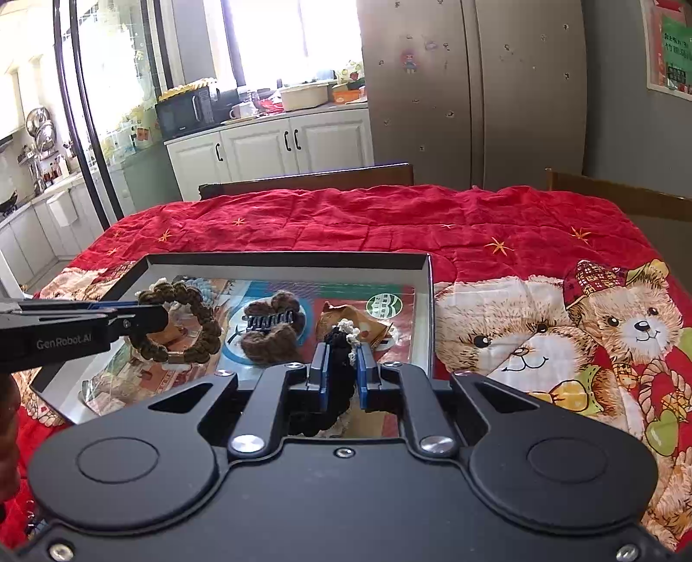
What distance separates the point at (112,481) from the camera? No need to be exact.
About 4 cm.
What distance separates the point at (288,326) from the camera? No need to be exact.
About 22 cm.
What distance separates the point at (470,339) from the camera? No need to be exact.
About 23 cm.
